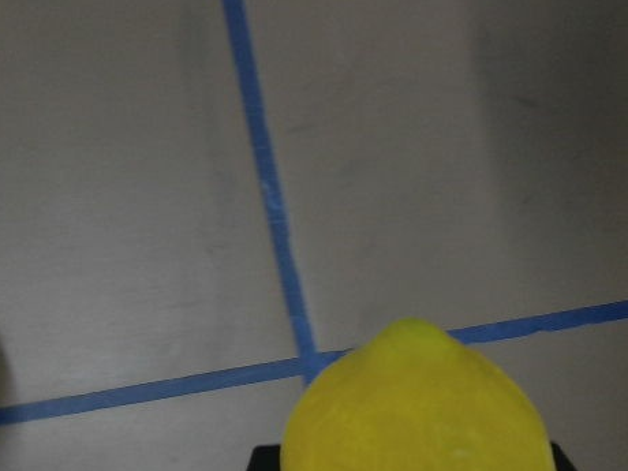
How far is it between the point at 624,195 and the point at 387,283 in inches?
5.02

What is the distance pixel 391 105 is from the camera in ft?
1.00

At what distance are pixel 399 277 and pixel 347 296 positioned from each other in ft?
0.09

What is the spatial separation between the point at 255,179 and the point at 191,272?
57mm

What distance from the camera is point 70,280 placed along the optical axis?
0.33 meters

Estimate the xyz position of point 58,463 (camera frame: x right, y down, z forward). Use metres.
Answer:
(-0.136, 0.121, 0.345)

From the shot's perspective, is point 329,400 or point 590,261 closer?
point 329,400

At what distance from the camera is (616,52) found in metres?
0.30

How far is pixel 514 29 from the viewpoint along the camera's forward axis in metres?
0.30

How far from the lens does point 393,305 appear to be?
1.063ft

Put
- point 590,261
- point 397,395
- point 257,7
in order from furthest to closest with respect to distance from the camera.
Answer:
point 590,261 → point 257,7 → point 397,395

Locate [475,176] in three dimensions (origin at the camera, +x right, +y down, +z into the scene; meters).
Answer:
(0.080, -0.029, 0.310)

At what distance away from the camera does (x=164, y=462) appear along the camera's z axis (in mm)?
344

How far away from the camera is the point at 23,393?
0.34 meters

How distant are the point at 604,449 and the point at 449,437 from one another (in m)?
0.27

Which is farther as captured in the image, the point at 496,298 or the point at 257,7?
the point at 496,298

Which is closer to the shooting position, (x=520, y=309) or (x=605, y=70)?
(x=605, y=70)

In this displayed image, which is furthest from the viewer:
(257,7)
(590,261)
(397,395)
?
(590,261)

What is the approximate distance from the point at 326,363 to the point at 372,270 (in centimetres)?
5.5

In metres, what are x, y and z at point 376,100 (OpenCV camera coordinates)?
(0.030, -0.065, 0.304)

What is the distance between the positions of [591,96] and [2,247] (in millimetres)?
298

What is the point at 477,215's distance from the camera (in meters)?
0.31

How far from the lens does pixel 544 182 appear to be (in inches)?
12.20
